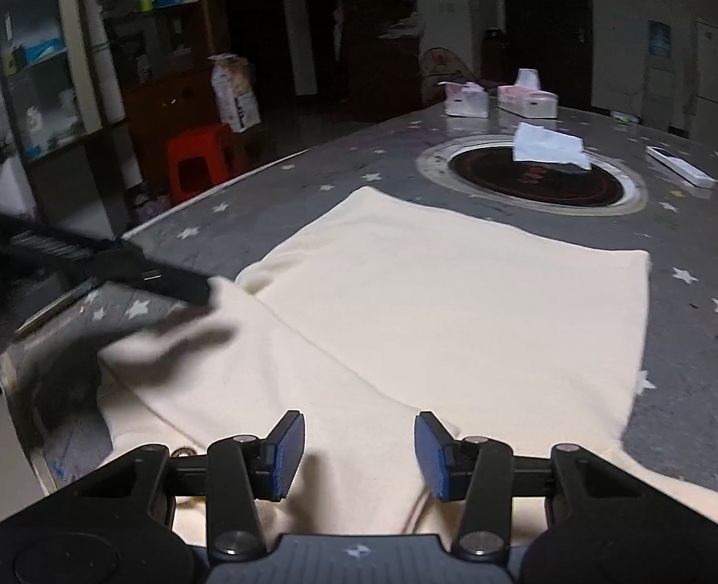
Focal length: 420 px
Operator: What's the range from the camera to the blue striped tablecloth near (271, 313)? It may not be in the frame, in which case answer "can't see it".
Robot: can't see it
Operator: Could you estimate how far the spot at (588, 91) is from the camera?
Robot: Around 3.780 meters
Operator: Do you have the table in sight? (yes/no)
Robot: Yes
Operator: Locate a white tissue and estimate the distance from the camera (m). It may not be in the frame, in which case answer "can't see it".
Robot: (549, 146), 0.572 meters
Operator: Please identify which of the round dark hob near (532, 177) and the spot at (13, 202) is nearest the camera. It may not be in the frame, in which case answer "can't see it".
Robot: The round dark hob near (532, 177)
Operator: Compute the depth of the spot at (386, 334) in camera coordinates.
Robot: Around 0.248 meters
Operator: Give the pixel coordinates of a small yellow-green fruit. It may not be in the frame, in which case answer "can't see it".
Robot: can't see it
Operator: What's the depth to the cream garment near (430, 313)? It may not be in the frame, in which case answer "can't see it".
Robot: Around 0.260 meters
